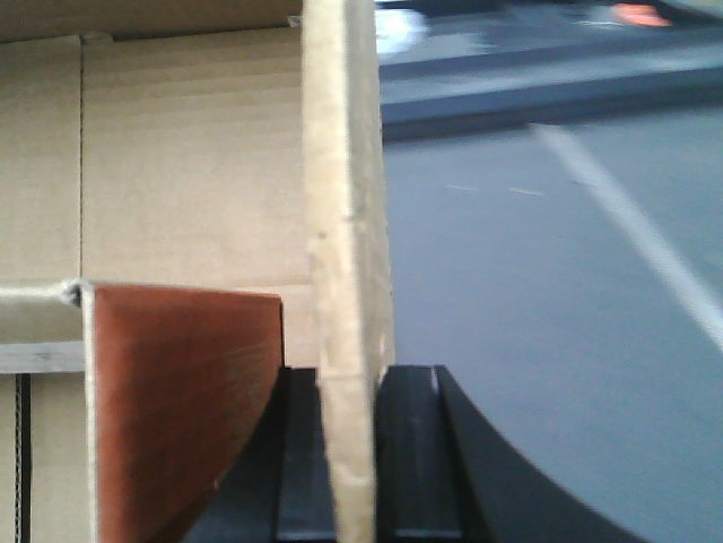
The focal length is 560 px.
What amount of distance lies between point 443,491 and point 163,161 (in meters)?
0.261

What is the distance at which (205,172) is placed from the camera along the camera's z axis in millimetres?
293

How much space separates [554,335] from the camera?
2.014 feet

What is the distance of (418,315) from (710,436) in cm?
30.9

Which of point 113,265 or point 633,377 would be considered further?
point 633,377

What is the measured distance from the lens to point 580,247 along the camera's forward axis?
2.387ft

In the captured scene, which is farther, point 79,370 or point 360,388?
point 79,370

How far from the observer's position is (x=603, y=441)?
52.1cm

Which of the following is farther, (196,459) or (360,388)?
(196,459)

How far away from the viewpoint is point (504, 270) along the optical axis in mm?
703

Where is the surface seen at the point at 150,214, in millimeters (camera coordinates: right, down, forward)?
(-109, -21, 291)

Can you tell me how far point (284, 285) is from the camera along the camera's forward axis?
28.6 centimetres

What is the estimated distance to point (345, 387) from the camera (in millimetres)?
75

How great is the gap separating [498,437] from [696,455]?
20.45 inches

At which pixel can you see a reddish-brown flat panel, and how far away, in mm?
[180,397], 128 mm

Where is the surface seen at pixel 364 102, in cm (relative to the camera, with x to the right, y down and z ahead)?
(0.1, -2.7, 10.0)

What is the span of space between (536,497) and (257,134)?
257mm

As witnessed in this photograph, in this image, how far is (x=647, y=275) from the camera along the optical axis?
68.1 cm
